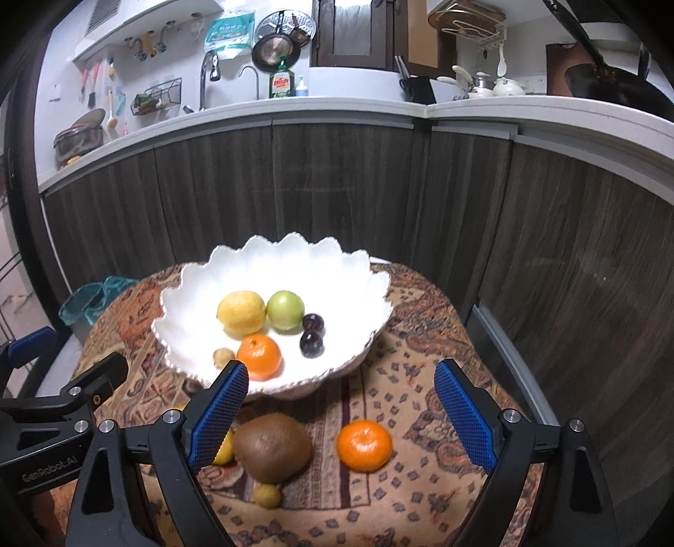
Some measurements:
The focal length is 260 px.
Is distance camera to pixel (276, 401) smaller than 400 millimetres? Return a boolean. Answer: True
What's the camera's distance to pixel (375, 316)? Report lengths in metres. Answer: About 0.278 metres.
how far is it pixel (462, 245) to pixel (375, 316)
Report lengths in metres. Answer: About 0.348 metres.
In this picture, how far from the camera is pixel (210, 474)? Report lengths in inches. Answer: About 6.5 inches.
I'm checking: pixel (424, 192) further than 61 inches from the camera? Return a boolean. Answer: False
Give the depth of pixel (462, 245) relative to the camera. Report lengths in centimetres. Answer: About 51.2 centimetres.
